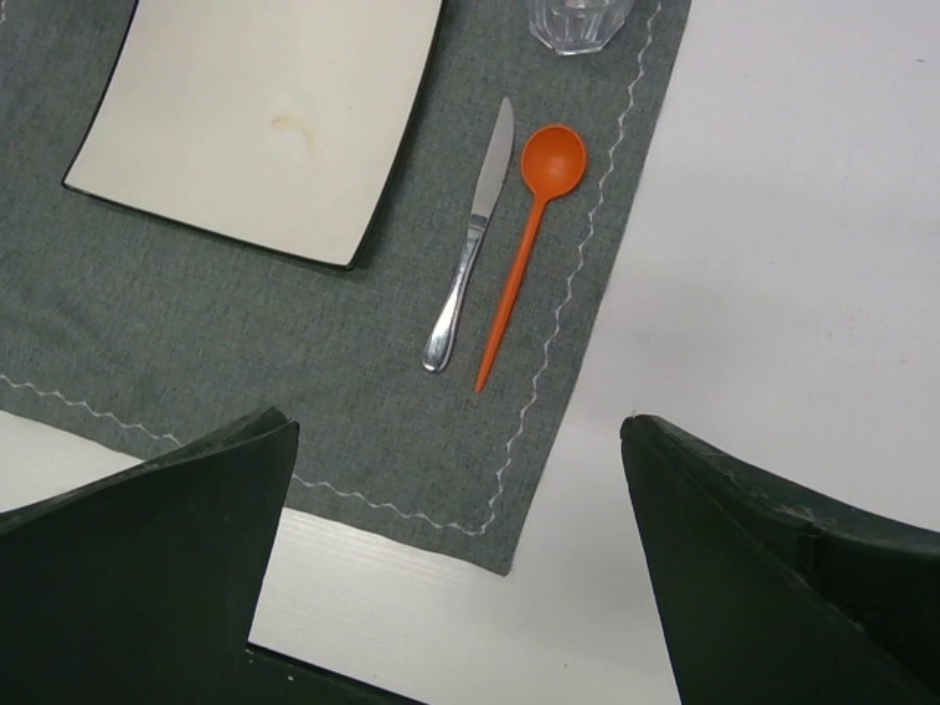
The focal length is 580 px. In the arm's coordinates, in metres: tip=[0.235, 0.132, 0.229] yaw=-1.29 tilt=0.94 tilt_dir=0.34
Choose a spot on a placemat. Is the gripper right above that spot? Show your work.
Placemat: pixel (152, 329)
Going straight down, the gripper lands at: (492, 401)
Error right in the picture ≈ -0.233 m
Error up in the picture ≈ 0.048 m
Picture right, in the arm's axes = (cos(yaw), sin(yaw)) = (cos(-1.29), sin(-1.29)) = (0.277, -0.961)
Picture up, in the arm's axes = (-sin(yaw), cos(yaw)) = (0.961, 0.277)
Move = error right × picture right + error up × picture up = -0.233 × (0.277, -0.961) + 0.048 × (0.961, 0.277) = (-0.018, 0.237) m
New position = tip + move = (0.235, 0.132) + (-0.018, 0.237) = (0.217, 0.369) m
Length of the move = √((-0.018)² + 0.237²) = 0.238 m
Lined up (within 0.02 m)? 0.238 ≥ 0.02, so no
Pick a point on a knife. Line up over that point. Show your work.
Knife: pixel (494, 169)
Going straight down, the gripper lands at: (492, 401)
Error right in the picture ≈ 0.001 m
Error up in the picture ≈ 0.153 m
Picture right, in the arm's axes = (cos(yaw), sin(yaw)) = (cos(-1.29), sin(-1.29)) = (0.277, -0.961)
Picture up, in the arm's axes = (-sin(yaw), cos(yaw)) = (0.961, 0.277)
Move = error right × picture right + error up × picture up = 0.001 × (0.277, -0.961) + 0.153 × (0.961, 0.277) = (0.147, 0.041) m
New position = tip + move = (0.235, 0.132) + (0.147, 0.041) = (0.382, 0.173) m
Length of the move = √(0.147² + 0.041²) = 0.153 m
Already lined up (within 0.02 m)? 0.153 ≥ 0.02, so no
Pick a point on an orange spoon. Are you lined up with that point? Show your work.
Orange spoon: pixel (552, 154)
Going straight down, the gripper lands at: (492, 401)
Error right in the picture ≈ 0.039 m
Error up in the picture ≈ 0.157 m
Picture right, in the arm's axes = (cos(yaw), sin(yaw)) = (cos(-1.29), sin(-1.29)) = (0.277, -0.961)
Picture up, in the arm's axes = (-sin(yaw), cos(yaw)) = (0.961, 0.277)
Move = error right × picture right + error up × picture up = 0.039 × (0.277, -0.961) + 0.157 × (0.961, 0.277) = (0.162, 0.006) m
New position = tip + move = (0.235, 0.132) + (0.162, 0.006) = (0.397, 0.138) m
Length of the move = √(0.162² + 0.006²) = 0.162 m
Lined up (within 0.02 m)? 0.162 ≥ 0.02, so no
